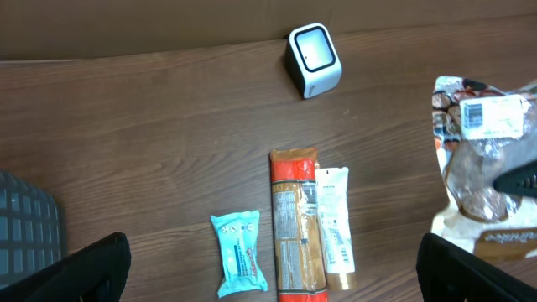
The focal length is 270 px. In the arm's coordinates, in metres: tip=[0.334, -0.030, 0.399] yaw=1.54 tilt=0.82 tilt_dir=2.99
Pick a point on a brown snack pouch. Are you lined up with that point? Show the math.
Brown snack pouch: pixel (294, 163)
Where the gripper would land if lowered straight down: (238, 252)
Offset right in the picture ~ 0.095 m
Offset up in the picture ~ 0.157 m
Picture right, in the arm's axes = (cos(yaw), sin(yaw)) = (cos(1.54), sin(1.54)) = (0.031, 1.000)
Picture up, in the arm's axes = (-sin(yaw), cos(yaw)) = (-1.000, 0.031)
Move = offset right * picture right + offset up * picture up = 0.095 * (0.031, 1.000) + 0.157 * (-1.000, 0.031) = (-0.154, 0.100) m
New position = tip + move = (0.334, -0.030) + (-0.154, 0.100) = (0.180, 0.070) m
Length of the move = sqrt((-0.154)**2 + 0.100**2) = 0.184 m
Lined up (within 0.02 m)? 0.184 >= 0.02, so no
